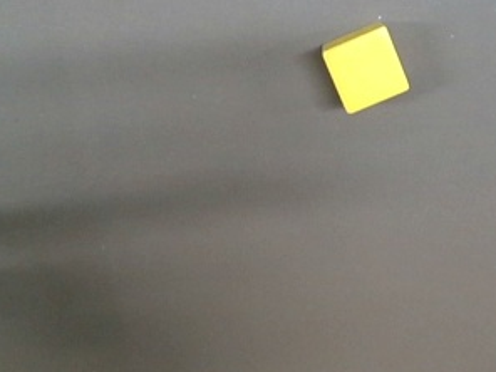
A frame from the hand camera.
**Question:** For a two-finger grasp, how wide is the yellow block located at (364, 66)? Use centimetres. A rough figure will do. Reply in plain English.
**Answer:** The yellow block located at (364, 66) measures 5 centimetres across.

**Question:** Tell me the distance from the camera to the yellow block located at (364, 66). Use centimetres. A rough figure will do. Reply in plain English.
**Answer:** The yellow block located at (364, 66) appears at a camera distance of 47 centimetres.

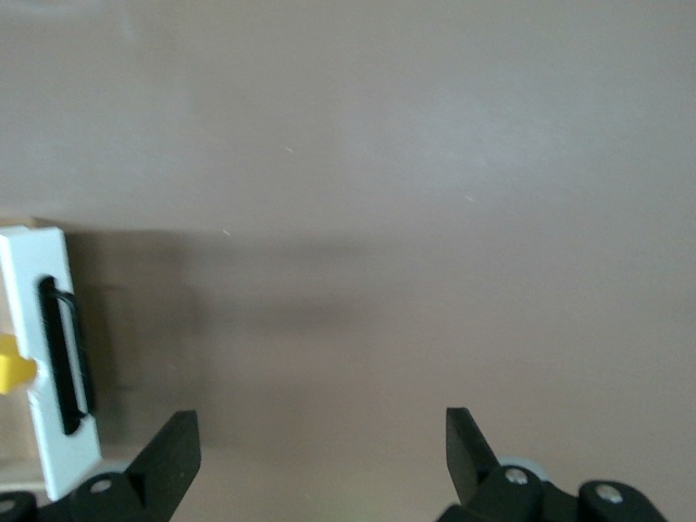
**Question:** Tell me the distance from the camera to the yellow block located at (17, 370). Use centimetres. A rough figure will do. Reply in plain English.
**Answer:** The yellow block located at (17, 370) appears at a camera distance of 48 centimetres.

